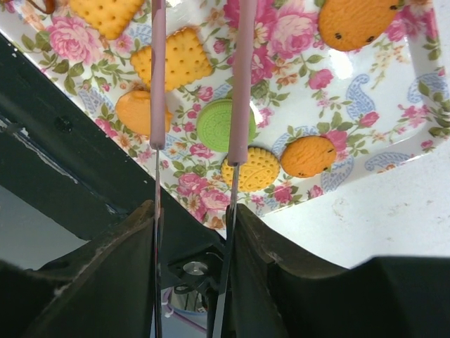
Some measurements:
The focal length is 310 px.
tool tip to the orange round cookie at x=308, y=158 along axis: 81 mm
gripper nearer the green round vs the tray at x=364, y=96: the green round
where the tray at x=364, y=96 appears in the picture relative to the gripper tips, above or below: above
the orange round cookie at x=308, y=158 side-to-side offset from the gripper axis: right by 90 mm
